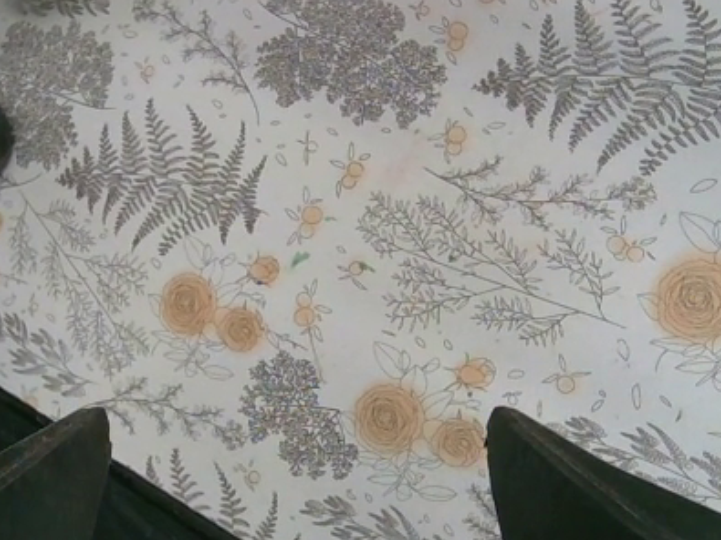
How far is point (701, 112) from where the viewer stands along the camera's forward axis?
0.384m

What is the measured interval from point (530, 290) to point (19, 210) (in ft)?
1.159

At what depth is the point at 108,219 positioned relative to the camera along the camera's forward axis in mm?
475

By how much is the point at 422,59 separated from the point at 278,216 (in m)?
0.123

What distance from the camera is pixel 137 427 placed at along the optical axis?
449mm

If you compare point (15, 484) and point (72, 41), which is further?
point (72, 41)

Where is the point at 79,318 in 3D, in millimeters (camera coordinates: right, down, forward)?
(-191, 33, 472)

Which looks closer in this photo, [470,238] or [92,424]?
[92,424]

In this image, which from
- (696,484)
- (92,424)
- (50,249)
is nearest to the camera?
(92,424)

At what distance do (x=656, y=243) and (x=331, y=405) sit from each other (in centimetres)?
19.5

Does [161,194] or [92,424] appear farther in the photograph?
[161,194]

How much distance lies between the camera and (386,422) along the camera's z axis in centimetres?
40.7

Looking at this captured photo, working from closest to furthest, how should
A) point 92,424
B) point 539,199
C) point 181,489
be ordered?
point 92,424, point 539,199, point 181,489

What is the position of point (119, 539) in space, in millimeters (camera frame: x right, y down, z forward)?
(-158, 176, 445)

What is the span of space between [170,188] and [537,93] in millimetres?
230

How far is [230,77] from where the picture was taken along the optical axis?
46.2 cm

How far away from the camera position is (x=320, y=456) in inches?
16.31

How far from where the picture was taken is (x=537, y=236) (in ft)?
1.305

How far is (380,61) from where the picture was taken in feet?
1.429

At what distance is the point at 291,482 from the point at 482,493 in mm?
112

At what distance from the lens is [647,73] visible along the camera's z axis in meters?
0.394

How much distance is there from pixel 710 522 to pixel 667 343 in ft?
1.003

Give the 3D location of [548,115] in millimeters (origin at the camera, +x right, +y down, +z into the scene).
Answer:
(101, -82, 405)
